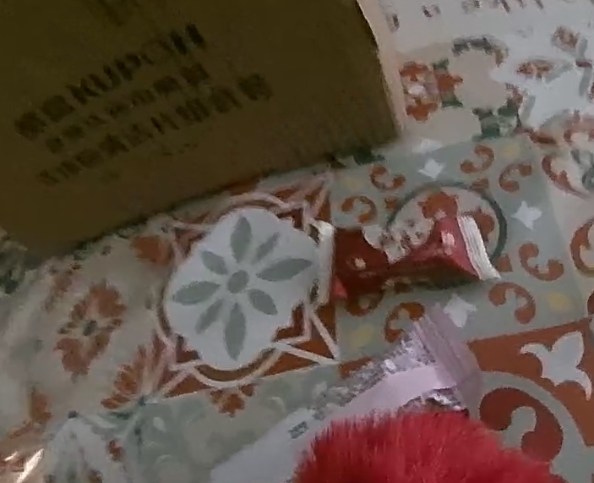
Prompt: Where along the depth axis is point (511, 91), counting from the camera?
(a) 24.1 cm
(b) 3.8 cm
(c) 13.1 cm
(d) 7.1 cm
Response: a

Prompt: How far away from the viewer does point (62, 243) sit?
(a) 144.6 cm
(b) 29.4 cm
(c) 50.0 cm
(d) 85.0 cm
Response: b

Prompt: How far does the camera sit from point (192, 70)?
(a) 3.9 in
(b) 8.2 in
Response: b

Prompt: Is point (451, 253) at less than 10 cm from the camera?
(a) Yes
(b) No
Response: b

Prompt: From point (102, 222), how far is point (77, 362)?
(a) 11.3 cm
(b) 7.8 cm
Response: b

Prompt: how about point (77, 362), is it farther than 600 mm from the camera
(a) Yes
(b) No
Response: b

